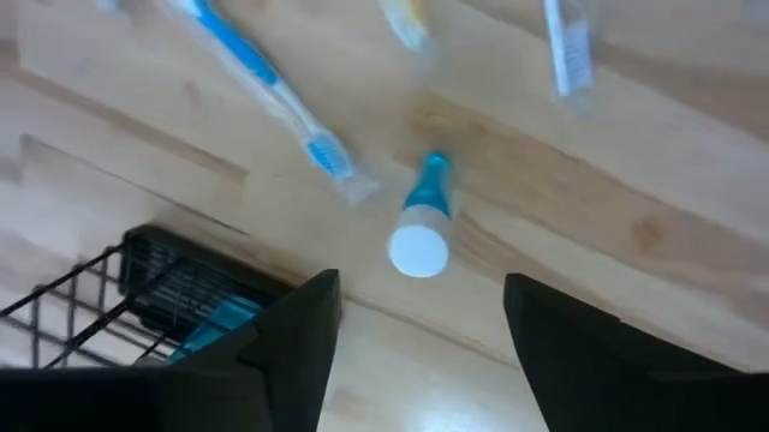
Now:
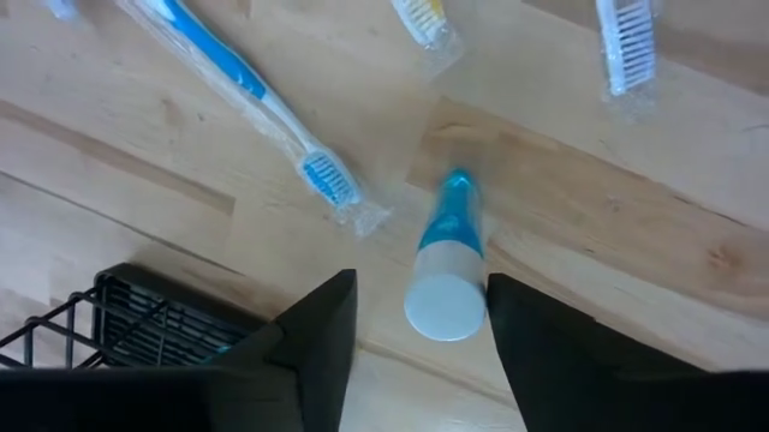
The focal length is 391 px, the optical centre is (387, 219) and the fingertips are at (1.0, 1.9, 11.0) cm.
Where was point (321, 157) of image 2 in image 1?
[322, 137]
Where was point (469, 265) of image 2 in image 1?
[440, 224]
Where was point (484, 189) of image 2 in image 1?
[457, 168]
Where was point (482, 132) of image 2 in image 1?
[456, 122]
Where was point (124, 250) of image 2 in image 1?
[146, 212]
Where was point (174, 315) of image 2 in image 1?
[190, 269]
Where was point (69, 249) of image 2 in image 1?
[94, 209]
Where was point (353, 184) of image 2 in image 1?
[349, 160]
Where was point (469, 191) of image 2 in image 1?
[444, 167]
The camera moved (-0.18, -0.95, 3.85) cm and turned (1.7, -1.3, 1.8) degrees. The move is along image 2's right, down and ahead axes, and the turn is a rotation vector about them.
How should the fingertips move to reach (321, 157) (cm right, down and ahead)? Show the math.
Match in image 1: (322, 137)
Lens distortion: small
With the camera's turn undone = (322, 137) rotated by (-1.7, 1.3, -1.8) degrees = (329, 151)
Shift in x = 329 - 321 = 8 px, too small to triangulate
Depth ≈ 18.2 cm
Right of the camera = (x - centre x) * depth / focal length = (321 - 387) * 18.2 / 391 = -3.1 cm
Down from the camera = (y - centre y) * depth / focal length = (157 - 219) * 18.2 / 391 = -2.9 cm
From the fingertips = (right, down, depth) - fingertips = (-3.1, -2.9, 18.2) - (1.0, 1.9, 11.0) = (-4.1, -4.8, 7.2) cm
Is that point where the fingertips would close? no
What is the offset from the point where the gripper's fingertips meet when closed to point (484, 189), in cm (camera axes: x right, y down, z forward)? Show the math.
Match in image 1: (457, 168)
Lens distortion: small
With the camera's turn undone = (457, 168) rotated by (-1.7, 1.3, -1.8) degrees = (464, 177)
Shift in x = 464 - 484 = -20 px
Pixels from centre = 464 - 387 = 77 px
Depth = (focal length * move right - pixels from centre * move ahead) / shift = (391 * (-0.18) - 77 * 3.85) / (-20) = (-70.38 - 296.45) / (-20) = -366.83 / (-20) = 18.3 cm
Right of the camera = (x - centre x) * depth / focal length = (484 - 387) * 18.3 / 391 = 4.5 cm
Down from the camera = (y - centre y) * depth / focal length = (189 - 219) * 18.3 / 391 = -1.4 cm
From the fingertips = (right, down, depth) - fingertips = (4.5, -1.4, 18.3) - (1.0, 1.9, 11.0) = (3.5, -3.3, 7.3) cm
Is that point where the fingertips would close? no
